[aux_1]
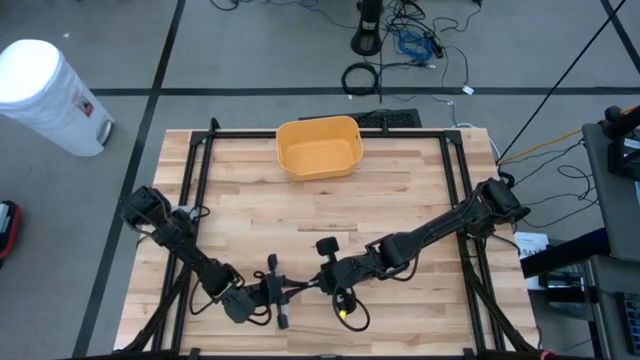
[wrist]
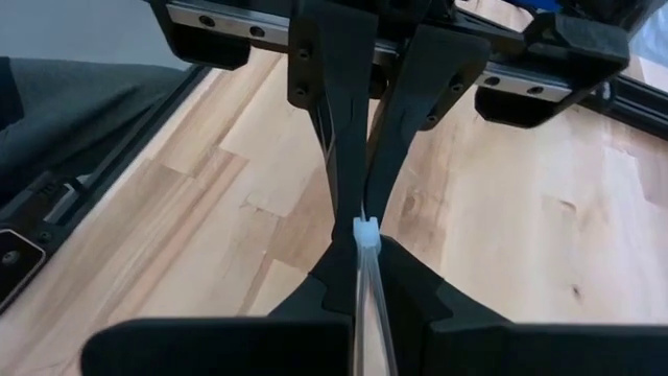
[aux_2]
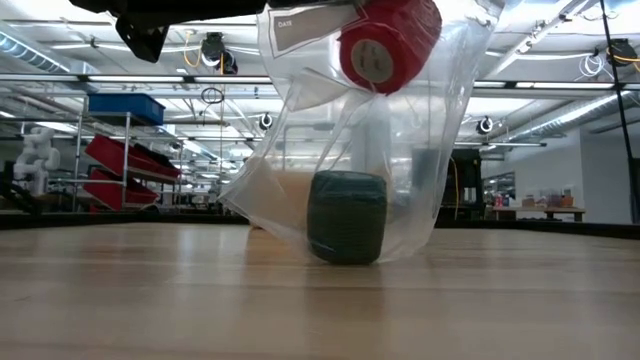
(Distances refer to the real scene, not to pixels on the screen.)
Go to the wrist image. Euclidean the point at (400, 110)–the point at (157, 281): 8.4 inches.
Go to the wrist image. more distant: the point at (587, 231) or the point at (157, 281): The point at (587, 231).
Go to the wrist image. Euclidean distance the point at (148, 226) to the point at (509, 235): 12.3 inches.
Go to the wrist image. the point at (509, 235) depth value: 12.4 inches.
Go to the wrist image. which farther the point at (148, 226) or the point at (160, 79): The point at (160, 79).
